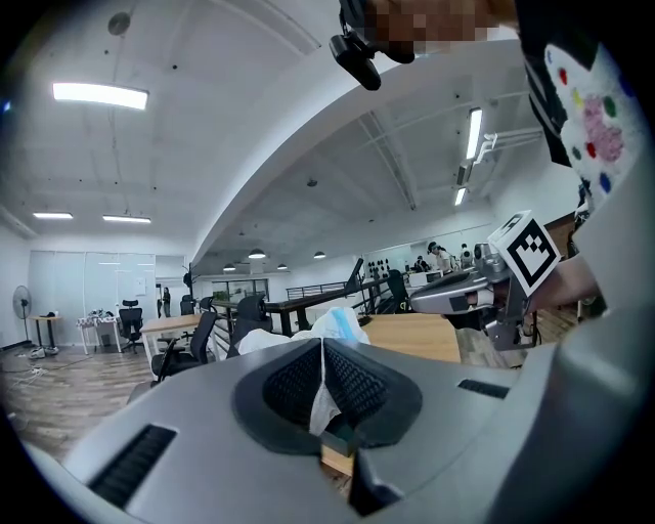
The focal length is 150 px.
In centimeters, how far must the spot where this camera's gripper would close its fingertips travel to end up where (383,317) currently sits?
127.2

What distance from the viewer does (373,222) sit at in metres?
5.67

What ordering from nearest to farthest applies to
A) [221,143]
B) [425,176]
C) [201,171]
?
1. [221,143]
2. [201,171]
3. [425,176]

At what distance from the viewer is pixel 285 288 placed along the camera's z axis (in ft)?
18.90

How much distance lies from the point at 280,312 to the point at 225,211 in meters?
1.60

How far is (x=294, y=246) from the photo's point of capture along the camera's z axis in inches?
246.38

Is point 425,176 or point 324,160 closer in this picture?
point 324,160

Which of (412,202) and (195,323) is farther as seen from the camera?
(412,202)

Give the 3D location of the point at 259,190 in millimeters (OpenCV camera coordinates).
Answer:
(-731, -773, 1517)

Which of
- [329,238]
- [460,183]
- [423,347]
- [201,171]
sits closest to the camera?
[423,347]

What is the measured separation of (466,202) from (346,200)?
4427mm

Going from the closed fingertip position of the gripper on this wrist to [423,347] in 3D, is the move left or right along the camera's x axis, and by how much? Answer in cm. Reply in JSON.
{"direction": "right", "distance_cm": 43.8}

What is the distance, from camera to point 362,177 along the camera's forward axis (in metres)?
3.60

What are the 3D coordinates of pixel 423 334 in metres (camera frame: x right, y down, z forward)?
(0.532, 0.401, 0.730)

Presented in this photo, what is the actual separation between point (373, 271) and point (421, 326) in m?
4.69

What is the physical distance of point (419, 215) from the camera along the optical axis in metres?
5.15

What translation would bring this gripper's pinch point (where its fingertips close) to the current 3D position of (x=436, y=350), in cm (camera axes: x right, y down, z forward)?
(46.5, 33.1, 42.2)

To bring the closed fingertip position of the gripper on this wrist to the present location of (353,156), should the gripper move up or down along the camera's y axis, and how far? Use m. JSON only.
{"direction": "up", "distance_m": 2.293}

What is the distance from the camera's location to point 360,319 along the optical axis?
3.991 feet

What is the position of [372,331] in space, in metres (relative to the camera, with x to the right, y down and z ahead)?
(0.301, 0.463, 0.961)

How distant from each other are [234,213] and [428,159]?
423.5 centimetres

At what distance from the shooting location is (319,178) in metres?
3.50

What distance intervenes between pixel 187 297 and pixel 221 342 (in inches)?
70.54

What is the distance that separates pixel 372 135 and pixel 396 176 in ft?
5.14

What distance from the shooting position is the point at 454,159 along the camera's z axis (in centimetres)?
277.3

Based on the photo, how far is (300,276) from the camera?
5.88 metres

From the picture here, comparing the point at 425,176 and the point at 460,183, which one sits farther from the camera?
the point at 425,176
